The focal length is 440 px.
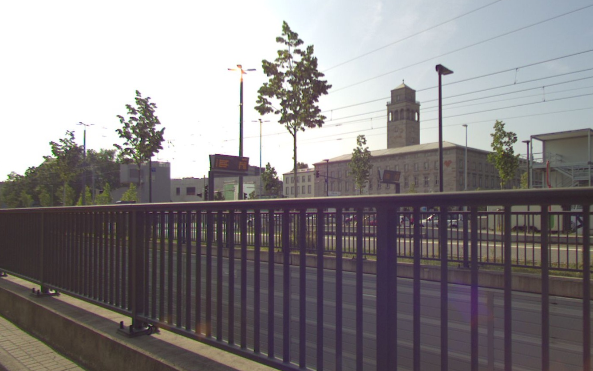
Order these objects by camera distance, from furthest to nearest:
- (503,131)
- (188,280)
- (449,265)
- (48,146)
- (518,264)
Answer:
(48,146) → (503,131) → (188,280) → (449,265) → (518,264)

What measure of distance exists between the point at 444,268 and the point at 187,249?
887cm

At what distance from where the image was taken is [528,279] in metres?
6.57

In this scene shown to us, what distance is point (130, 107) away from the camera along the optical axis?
785 inches

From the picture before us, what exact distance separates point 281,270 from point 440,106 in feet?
18.4

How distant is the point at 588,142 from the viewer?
3461 centimetres

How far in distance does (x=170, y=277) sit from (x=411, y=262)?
840 cm

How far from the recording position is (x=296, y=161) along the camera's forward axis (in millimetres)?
12764

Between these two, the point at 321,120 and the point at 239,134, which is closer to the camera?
the point at 321,120

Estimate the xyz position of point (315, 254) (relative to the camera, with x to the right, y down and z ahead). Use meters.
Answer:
(0.52, 1.76, 11.58)

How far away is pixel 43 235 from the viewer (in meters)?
5.47

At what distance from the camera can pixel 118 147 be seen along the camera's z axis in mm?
20434

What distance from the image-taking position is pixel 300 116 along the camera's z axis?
40.8 ft

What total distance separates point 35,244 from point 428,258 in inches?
243

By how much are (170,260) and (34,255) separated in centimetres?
924

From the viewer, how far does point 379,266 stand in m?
8.74

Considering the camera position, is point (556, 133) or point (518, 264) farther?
point (556, 133)

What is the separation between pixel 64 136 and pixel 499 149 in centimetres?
2483

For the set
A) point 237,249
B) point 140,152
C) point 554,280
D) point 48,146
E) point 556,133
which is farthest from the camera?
point 556,133

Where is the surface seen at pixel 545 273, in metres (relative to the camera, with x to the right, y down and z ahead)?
(4.59, 1.57, 7.70)

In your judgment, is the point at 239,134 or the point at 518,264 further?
the point at 239,134

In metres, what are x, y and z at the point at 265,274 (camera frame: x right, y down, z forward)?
(-0.76, 2.17, 11.21)

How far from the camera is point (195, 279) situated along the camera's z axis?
13.5m
